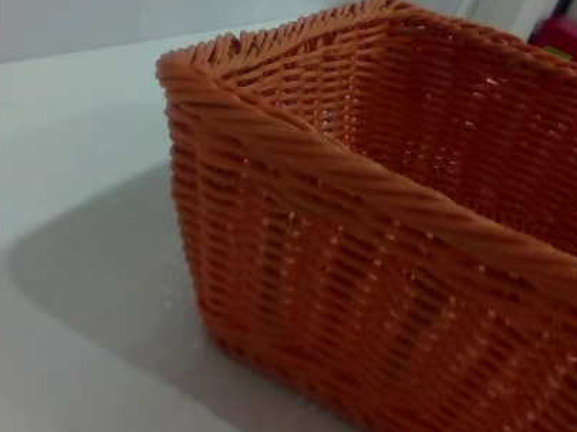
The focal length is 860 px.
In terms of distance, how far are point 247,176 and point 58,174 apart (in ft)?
0.515

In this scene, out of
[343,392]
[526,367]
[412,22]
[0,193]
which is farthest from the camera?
[412,22]

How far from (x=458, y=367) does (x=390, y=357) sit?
22 millimetres

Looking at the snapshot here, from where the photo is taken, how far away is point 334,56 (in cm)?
40.2

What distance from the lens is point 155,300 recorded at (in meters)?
0.322

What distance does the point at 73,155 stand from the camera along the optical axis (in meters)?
0.397

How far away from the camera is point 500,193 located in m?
0.470

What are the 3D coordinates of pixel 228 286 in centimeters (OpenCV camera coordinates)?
(-2.0, 2.3, 28.3)

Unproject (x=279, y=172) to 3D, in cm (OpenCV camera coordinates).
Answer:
(-0.3, -1.2, 24.2)

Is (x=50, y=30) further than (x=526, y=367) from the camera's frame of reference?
Yes

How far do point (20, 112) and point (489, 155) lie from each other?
242mm

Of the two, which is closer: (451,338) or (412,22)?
(451,338)

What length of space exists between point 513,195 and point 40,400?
0.963ft

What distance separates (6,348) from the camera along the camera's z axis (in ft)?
0.886

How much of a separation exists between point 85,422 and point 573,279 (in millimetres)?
143

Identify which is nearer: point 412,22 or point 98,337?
point 98,337

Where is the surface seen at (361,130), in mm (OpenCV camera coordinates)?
(38, -45, 457)

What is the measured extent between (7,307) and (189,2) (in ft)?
1.177

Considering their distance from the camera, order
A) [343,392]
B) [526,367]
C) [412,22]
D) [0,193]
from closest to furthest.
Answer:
[526,367] < [343,392] < [0,193] < [412,22]

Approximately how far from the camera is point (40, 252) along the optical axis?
1.056 feet

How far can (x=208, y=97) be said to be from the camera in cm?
24.0

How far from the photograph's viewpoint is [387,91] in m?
0.462

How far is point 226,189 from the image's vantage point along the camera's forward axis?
25.7 cm
